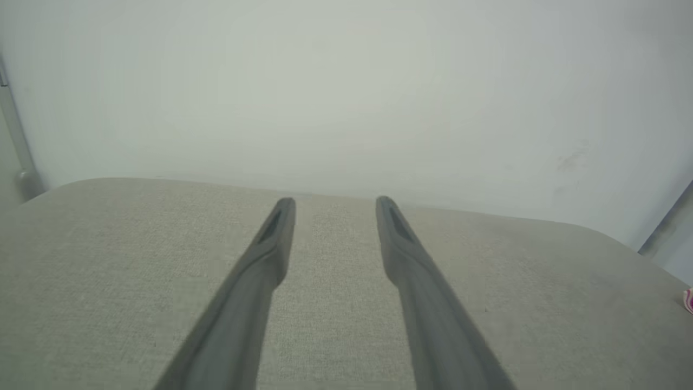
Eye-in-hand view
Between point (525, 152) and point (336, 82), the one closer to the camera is point (336, 82).
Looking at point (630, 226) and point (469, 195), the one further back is point (630, 226).
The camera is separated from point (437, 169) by 0.697 m.
